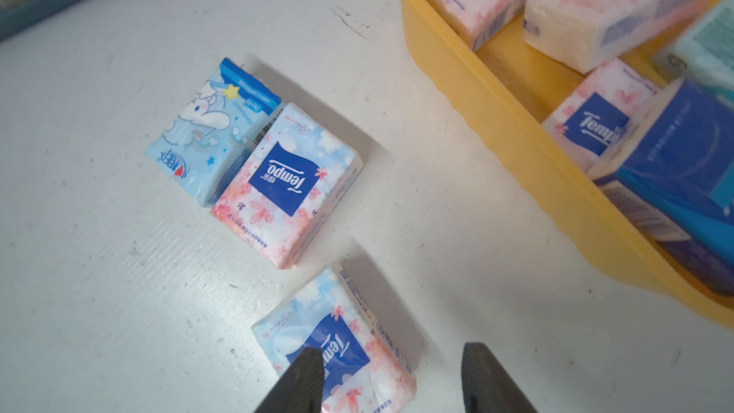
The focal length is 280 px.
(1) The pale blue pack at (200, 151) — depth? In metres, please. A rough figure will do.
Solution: 0.17 metres.
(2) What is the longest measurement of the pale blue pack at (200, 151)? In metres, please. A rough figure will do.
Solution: 0.07 metres.
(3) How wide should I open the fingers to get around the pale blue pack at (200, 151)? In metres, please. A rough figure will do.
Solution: 0.05 metres.
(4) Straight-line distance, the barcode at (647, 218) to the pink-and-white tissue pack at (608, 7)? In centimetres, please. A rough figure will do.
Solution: 10 centimetres.
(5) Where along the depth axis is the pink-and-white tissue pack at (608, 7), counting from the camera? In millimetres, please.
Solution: 139 millimetres.
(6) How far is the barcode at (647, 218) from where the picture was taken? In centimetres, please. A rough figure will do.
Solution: 13 centimetres.
